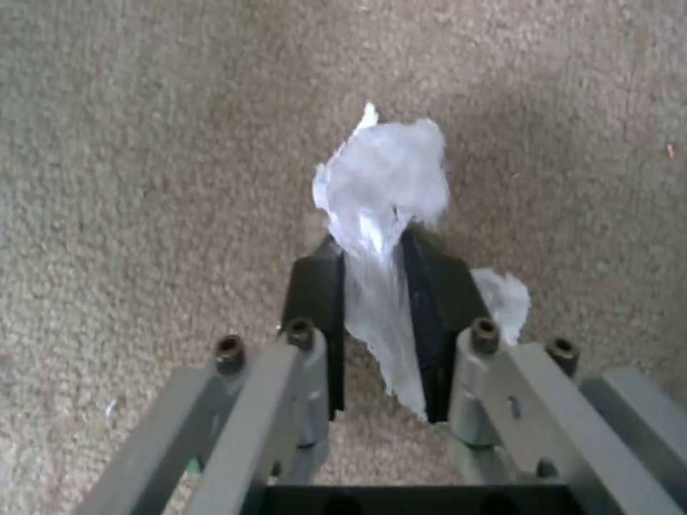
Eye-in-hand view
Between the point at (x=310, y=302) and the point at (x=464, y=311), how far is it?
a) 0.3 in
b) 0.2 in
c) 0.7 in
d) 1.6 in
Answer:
d)
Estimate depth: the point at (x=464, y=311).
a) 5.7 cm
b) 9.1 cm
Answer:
b)
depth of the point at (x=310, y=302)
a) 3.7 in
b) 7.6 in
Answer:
a)
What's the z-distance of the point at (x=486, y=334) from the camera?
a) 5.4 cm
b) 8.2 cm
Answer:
b)
